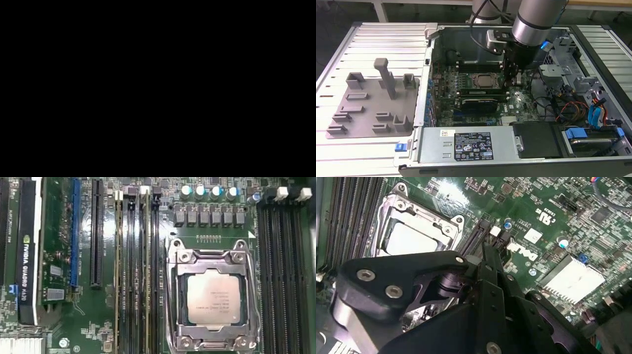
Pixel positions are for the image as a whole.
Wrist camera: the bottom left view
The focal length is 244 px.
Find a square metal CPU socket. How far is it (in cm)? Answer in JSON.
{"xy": [212, 300], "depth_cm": 19.6}
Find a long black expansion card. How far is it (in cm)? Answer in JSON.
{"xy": [28, 244], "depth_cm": 13.5}
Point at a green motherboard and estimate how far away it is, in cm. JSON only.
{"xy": [86, 319], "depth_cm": 19.9}
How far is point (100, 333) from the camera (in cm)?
19.8
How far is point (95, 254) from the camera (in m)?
0.201
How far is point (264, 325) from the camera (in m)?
0.201
